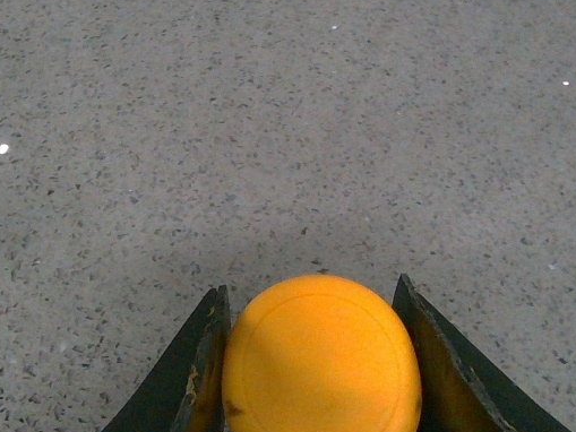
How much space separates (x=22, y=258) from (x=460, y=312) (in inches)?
6.39

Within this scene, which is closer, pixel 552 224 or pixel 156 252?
pixel 156 252

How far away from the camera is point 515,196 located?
20.9cm

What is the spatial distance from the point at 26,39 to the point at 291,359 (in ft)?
0.679

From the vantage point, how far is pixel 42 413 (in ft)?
0.441

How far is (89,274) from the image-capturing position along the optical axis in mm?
157

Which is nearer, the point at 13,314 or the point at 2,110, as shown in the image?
the point at 13,314

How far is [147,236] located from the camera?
167 mm

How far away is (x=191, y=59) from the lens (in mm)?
215

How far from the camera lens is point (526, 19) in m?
0.281

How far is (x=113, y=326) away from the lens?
15.0 cm

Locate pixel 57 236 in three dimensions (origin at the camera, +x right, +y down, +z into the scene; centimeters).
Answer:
(-8.5, 0.8, 16.1)

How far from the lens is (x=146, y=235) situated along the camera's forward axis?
0.168 metres

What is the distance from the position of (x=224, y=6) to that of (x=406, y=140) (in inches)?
4.79

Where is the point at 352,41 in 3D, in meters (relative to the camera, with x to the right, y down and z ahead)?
(0.035, -0.094, 0.242)

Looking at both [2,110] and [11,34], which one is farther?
[11,34]

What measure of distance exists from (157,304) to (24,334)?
0.044 m
